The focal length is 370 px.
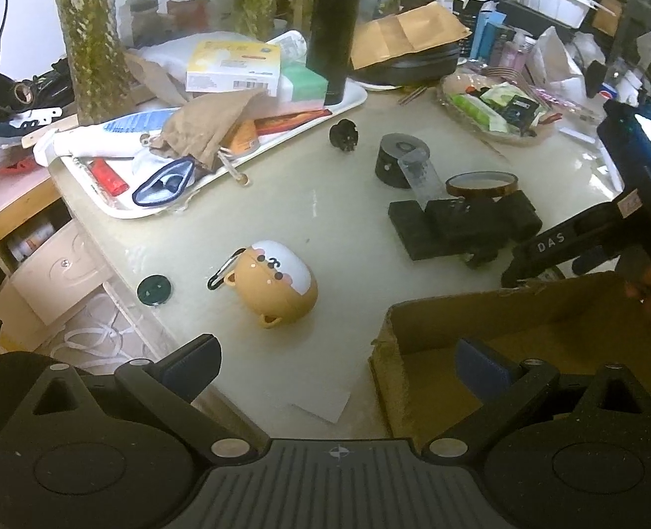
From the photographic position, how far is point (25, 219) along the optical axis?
0.487 m

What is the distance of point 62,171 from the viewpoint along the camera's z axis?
0.377m

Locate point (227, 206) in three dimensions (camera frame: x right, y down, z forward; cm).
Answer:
(-10.0, -5.9, 36.5)

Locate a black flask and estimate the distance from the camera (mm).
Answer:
[334, 23], 425 mm

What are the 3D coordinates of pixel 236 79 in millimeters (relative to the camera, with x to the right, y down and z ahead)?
(-103, -209, 374)

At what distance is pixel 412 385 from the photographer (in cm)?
25.3

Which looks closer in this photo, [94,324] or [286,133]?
[286,133]

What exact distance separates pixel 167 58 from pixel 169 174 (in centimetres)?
22.8

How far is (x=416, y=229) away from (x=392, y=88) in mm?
342

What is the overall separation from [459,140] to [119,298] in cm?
73.1

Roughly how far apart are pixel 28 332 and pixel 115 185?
531 millimetres

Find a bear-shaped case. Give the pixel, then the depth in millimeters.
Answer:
(282, 280), 260 millimeters

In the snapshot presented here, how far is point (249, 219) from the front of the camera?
0.356 m

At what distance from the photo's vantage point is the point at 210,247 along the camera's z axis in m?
0.329

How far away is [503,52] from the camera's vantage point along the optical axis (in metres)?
0.671

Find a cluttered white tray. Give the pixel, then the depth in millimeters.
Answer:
(222, 142), 343 millimeters

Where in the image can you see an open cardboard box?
[530,350]

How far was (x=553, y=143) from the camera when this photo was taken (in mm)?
555

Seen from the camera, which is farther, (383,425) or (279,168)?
(279,168)

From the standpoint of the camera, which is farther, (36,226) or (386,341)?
(36,226)

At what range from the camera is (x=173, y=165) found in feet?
1.004

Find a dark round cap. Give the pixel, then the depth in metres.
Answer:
[155,290], 0.286 metres
